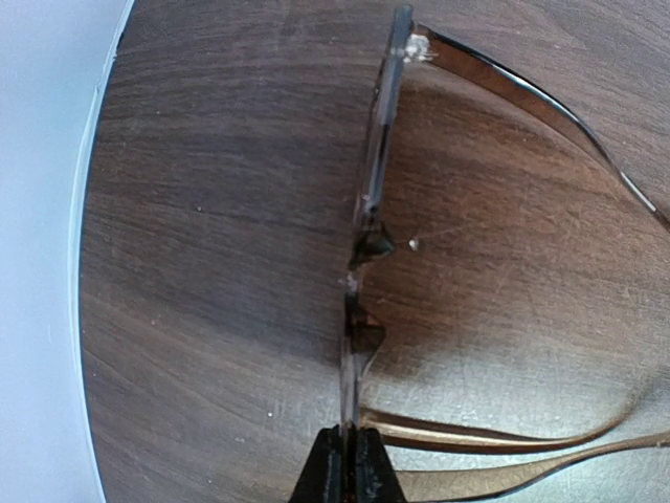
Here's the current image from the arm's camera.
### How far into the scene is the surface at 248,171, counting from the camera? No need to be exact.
About 12cm from the camera.

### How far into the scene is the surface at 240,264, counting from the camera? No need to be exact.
About 13cm from the camera.

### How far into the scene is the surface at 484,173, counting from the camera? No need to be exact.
About 11cm from the camera.

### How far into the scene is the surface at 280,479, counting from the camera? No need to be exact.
About 13cm from the camera.

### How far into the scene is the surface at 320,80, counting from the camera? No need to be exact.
About 11cm from the camera.

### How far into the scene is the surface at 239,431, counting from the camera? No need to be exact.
About 13cm from the camera.

